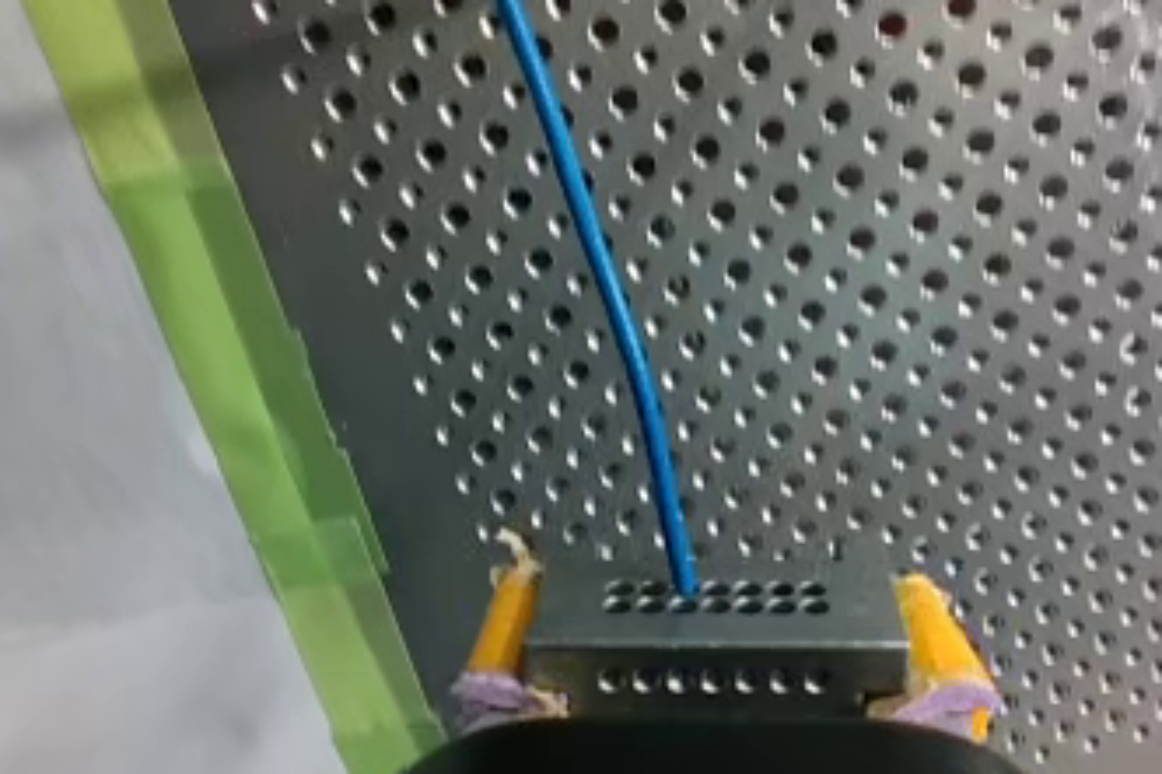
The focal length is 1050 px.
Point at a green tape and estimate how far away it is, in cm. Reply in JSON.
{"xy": [110, 40], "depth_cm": 29.0}
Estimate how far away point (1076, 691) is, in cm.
39.5
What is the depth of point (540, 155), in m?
0.310
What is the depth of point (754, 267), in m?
0.322
